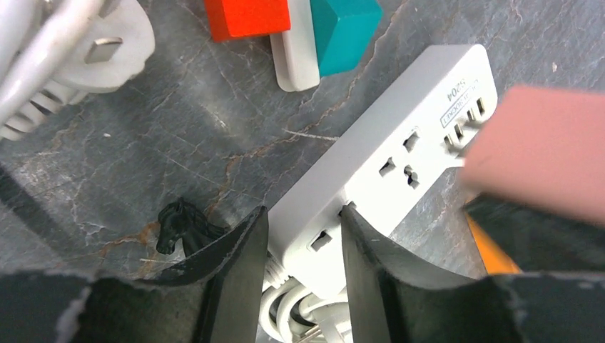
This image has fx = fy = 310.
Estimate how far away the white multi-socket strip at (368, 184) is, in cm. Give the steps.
Physical span: about 15.6 cm
Edge pixels: (285, 271), (488, 59)
Span in the image = sqrt((488 - 285)^2 + (271 - 59)^2) = 294 px
Depth = focal length * physical span / span in the image = 310 * 15.6 / 294 = 16.4 cm
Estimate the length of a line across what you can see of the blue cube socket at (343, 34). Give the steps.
Physical span: about 2.9 cm
Edge pixels: (314, 38), (375, 31)
Span in the image = sqrt((375 - 314)^2 + (38 - 31)^2) = 61 px
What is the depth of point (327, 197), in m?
0.147
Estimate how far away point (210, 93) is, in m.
0.133
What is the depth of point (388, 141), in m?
0.152
